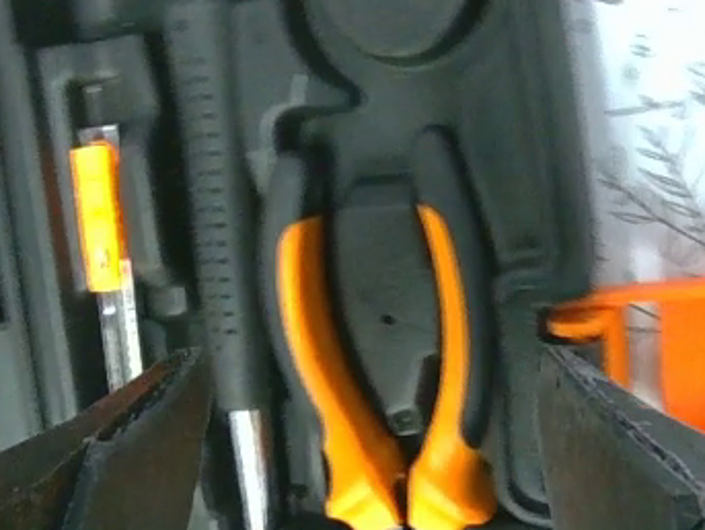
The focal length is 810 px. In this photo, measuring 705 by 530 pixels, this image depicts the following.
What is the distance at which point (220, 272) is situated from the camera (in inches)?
7.75

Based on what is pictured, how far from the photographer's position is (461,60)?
17.5cm

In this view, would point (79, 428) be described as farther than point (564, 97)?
No

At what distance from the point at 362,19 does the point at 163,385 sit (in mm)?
97

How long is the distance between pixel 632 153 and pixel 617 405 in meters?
0.08

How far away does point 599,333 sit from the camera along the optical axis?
0.528 ft

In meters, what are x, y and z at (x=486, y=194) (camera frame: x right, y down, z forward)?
(0.028, -0.015, 0.167)

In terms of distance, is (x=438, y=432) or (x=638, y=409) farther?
(x=438, y=432)

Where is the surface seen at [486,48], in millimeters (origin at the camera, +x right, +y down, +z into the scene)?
(28, -46, 171)

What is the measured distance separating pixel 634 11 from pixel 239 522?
0.15m

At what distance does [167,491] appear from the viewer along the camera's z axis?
0.12 m

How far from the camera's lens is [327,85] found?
0.18 meters

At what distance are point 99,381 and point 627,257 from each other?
5.70 inches

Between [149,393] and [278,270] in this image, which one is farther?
[278,270]

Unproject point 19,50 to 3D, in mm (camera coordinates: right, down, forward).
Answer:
(-88, -57, 214)

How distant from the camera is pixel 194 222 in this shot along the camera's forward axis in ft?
0.67

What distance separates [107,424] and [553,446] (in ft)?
0.23

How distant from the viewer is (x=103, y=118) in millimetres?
216

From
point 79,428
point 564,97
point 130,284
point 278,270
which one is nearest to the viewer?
point 79,428

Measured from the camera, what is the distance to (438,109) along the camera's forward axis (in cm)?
18.0

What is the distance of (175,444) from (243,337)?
0.07 metres

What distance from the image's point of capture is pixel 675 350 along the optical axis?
0.568ft

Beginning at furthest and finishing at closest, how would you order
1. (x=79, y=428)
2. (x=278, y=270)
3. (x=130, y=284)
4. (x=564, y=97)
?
(x=130, y=284) > (x=278, y=270) > (x=564, y=97) > (x=79, y=428)
